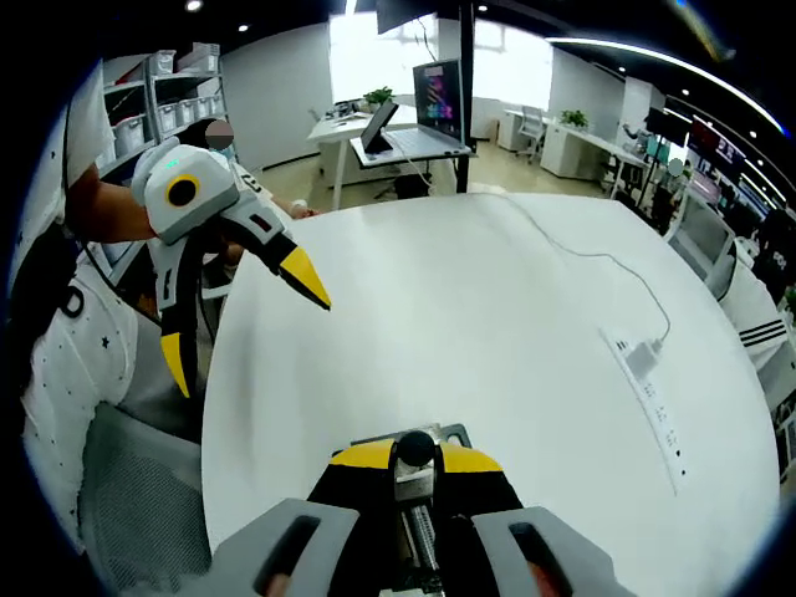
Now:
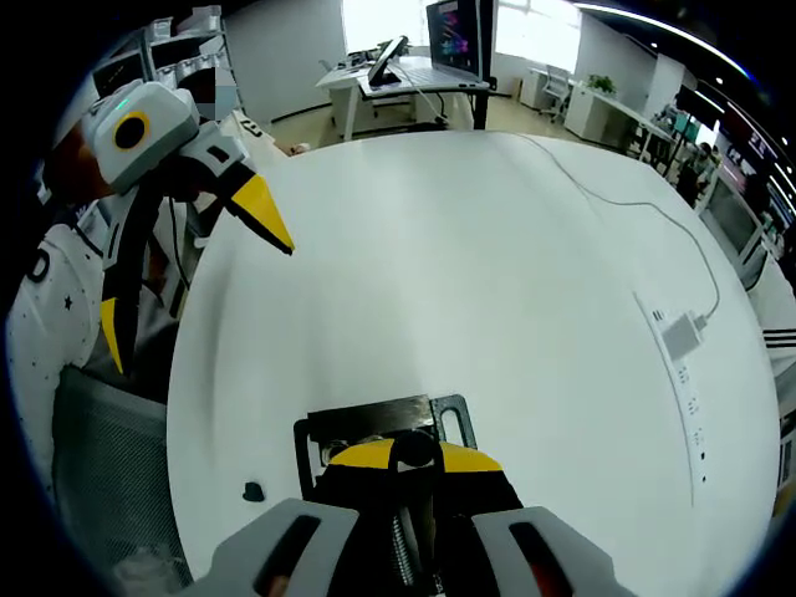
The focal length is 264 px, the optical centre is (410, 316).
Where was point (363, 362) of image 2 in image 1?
[382, 398]
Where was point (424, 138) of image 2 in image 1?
[416, 205]
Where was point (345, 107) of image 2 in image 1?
[335, 161]
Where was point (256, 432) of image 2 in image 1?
[295, 457]
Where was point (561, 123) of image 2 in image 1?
[537, 163]
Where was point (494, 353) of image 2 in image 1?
[482, 387]
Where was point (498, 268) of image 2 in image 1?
[481, 321]
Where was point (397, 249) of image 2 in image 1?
[401, 309]
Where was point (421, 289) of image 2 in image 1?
[422, 341]
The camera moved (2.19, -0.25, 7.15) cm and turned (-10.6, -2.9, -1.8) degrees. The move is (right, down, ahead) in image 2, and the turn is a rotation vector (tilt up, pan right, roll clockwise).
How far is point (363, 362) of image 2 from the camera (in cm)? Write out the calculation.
In image 1: (382, 398)
Lens distortion: small
Corrected for the turn = (382, 398) rotated by (10.6, 2.9, 1.8) degrees = (395, 346)
Shift in x = 395 - 363 = 32 px
Pixels from centre = 395 - 410 = -15 px
Depth = (focal length × move right - pixels from centre × move ahead) / shift = (264 × 2.19 - (-15) × 7.15) / 32 = (578.16 - (-107.25)) / 32 = 685.41 / 32 = 21.4 cm
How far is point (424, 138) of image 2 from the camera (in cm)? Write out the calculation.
In image 1: (416, 205)
Lens distortion: too large to triangulate
Estimated depth ≈ 43.1 cm
